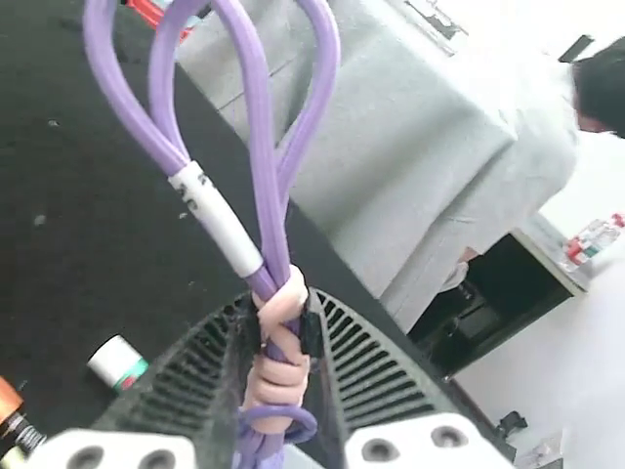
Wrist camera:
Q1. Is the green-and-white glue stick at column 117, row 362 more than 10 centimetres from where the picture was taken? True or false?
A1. True.

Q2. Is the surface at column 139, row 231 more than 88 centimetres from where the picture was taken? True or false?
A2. False.

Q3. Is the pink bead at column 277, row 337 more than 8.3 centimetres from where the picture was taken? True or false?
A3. True.

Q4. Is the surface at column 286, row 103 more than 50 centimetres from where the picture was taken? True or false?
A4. True.

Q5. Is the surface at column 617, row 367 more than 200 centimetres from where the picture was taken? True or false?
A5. False.

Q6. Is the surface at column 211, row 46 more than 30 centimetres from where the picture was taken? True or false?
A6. True.

